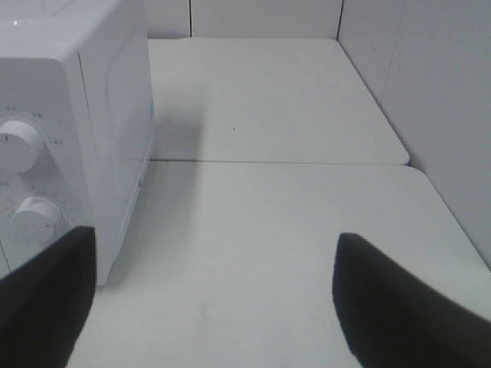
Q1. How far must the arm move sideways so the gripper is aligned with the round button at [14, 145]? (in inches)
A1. Left by 5.9 inches

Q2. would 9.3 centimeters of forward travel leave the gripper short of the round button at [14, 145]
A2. Yes

